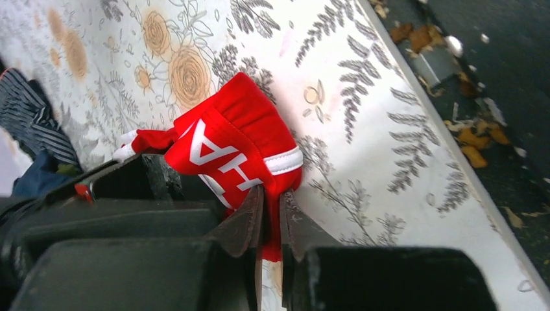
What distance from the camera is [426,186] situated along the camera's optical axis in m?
0.112

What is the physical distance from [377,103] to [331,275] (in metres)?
0.097

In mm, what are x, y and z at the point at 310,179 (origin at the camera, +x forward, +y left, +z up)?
(145, -18, -11)

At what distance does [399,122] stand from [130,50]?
20.0 cm

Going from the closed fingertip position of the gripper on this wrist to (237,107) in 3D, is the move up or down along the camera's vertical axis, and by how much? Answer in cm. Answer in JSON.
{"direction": "up", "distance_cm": 4.2}

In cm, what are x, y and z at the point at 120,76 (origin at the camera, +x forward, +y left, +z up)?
(22.9, 12.9, 6.8)

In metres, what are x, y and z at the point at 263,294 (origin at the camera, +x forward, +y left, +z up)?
(0.195, 0.009, -0.096)

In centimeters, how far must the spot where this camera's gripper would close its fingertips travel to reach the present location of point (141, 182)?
8.8

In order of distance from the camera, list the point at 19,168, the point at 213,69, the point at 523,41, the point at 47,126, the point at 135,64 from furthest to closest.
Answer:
the point at 19,168 → the point at 47,126 → the point at 135,64 → the point at 213,69 → the point at 523,41

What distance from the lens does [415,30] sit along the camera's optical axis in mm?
113

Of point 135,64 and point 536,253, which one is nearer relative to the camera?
point 536,253

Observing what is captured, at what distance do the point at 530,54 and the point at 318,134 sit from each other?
0.079 metres

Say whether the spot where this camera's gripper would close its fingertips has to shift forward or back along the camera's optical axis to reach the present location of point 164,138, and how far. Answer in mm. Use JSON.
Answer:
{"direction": "forward", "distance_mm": 22}

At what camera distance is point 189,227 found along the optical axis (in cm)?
10.6

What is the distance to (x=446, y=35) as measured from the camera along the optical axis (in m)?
0.094

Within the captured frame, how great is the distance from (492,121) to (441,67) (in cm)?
2.8

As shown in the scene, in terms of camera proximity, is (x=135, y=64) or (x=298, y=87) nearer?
(x=298, y=87)

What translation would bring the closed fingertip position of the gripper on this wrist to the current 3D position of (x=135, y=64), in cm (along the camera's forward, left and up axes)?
(6.2, 10.6, 9.1)

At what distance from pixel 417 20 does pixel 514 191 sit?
78mm

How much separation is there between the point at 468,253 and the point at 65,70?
37.5 cm

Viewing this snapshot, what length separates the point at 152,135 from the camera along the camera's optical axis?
0.567ft

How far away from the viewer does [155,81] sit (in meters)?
0.202

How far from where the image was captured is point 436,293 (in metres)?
0.030

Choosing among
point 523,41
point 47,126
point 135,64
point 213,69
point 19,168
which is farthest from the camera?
point 19,168

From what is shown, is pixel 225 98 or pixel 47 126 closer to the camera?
pixel 225 98

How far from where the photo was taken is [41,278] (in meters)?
0.032

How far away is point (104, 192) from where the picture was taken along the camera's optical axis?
0.149 m
